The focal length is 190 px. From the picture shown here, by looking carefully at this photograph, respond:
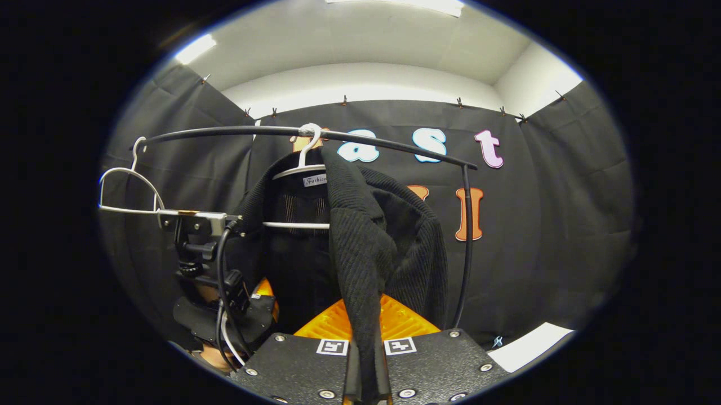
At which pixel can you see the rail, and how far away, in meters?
(389,144), 0.340 meters

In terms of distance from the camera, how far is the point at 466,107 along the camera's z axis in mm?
840

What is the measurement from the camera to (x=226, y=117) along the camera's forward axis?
797 mm

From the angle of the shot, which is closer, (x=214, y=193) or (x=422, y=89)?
(x=214, y=193)

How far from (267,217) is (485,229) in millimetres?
975

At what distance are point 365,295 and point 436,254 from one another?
4.03 inches

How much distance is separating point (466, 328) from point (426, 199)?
953mm

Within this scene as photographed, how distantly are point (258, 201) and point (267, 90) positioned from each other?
70.07 inches

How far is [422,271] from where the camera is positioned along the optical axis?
16.4 centimetres

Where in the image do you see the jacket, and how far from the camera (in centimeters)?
[361, 236], 13.0 centimeters

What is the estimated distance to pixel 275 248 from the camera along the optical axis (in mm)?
264

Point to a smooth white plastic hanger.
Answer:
(298,224)

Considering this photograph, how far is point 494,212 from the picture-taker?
2.568 feet

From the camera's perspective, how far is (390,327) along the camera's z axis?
84 mm

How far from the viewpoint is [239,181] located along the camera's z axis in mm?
978

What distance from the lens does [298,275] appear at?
0.251 m

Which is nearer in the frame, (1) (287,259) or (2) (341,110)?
(1) (287,259)

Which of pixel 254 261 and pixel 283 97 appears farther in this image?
pixel 283 97

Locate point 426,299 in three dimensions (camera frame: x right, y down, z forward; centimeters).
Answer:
(7.1, 11.6, 16.5)

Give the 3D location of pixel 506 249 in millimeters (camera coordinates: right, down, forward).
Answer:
(814, 274, 750)
